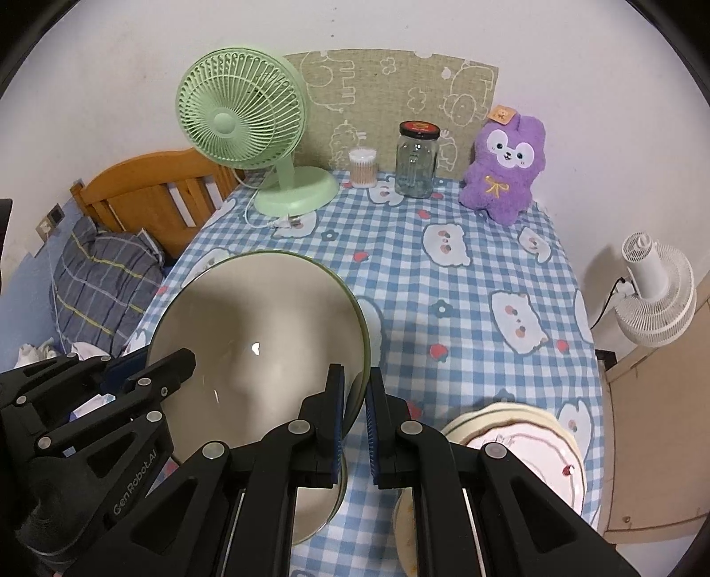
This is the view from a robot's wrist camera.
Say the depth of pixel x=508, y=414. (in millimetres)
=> The camera is 219 mm from pixel x=508, y=414.
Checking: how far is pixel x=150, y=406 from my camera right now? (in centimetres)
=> I'd estimate 9 cm.
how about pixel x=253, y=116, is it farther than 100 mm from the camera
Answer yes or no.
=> Yes
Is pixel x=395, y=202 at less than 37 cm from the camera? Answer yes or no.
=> No
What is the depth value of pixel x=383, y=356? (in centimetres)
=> The depth is 31 cm.
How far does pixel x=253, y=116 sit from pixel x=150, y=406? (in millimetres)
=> The distance is about 350 mm.
